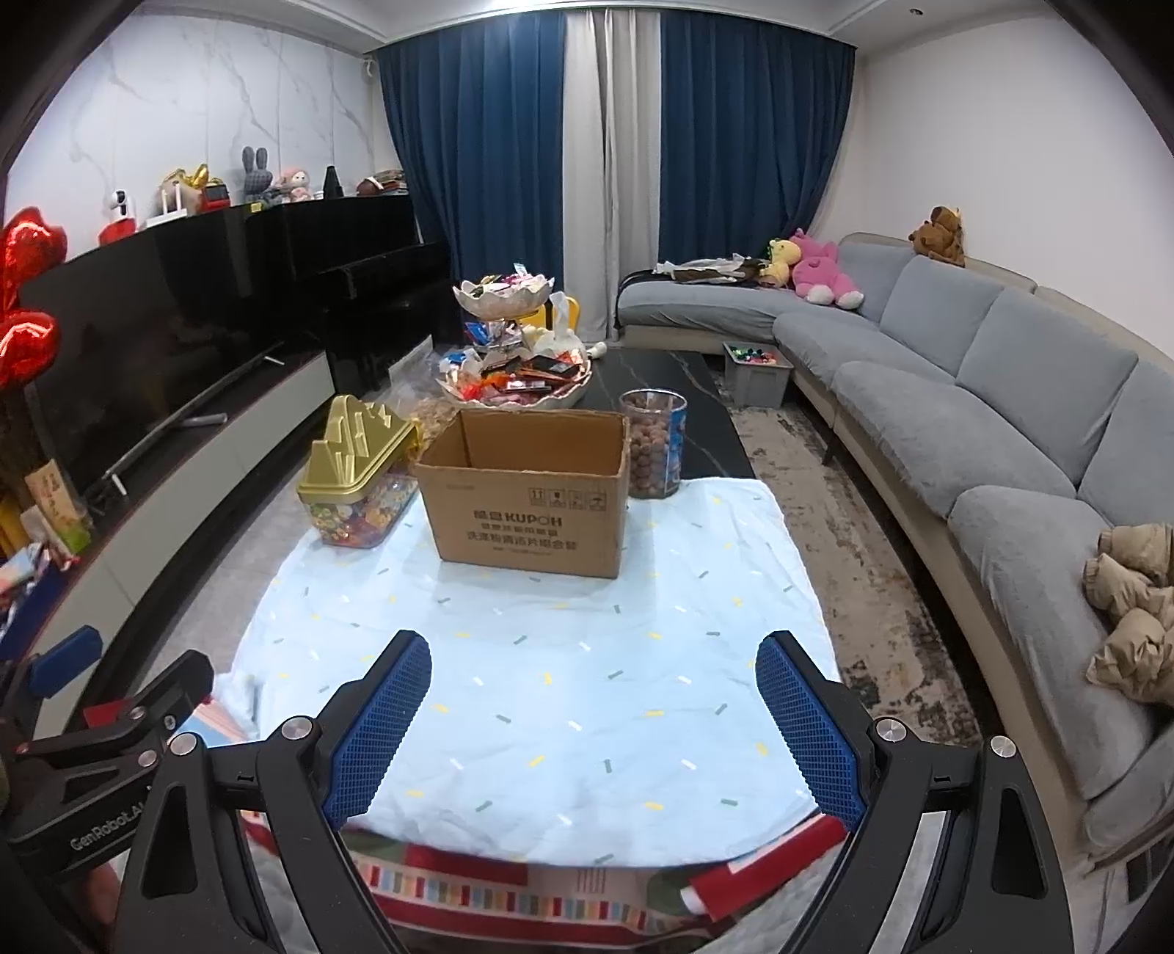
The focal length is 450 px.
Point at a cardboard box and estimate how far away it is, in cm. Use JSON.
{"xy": [515, 488], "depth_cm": 47.8}
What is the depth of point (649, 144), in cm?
209.7
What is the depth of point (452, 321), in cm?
264.7
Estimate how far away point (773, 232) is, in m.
2.335
